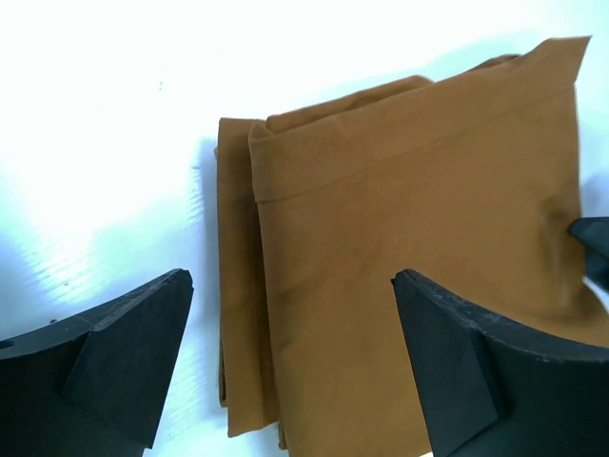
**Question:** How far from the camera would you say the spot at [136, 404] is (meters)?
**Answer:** I'd estimate 0.104 meters.

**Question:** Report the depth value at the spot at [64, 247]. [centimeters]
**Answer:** Maybe 18.9 centimeters.

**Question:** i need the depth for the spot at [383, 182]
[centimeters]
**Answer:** Looks like 21.7 centimeters.

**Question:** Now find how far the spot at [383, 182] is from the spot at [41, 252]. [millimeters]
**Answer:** The distance is about 185 millimeters.

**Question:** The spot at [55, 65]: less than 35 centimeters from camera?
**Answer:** Yep

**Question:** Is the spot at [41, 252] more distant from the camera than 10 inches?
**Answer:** Nope

